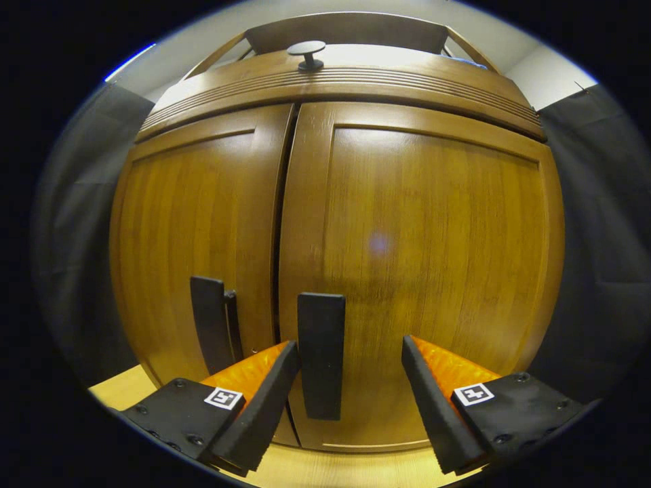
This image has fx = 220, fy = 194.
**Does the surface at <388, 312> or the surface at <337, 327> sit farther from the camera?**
surface at <388, 312>

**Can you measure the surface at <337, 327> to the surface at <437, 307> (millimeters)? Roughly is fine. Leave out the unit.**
79

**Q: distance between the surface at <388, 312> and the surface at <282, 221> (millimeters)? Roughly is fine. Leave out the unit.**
108

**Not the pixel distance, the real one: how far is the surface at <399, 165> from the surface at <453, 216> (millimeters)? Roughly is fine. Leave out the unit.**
59

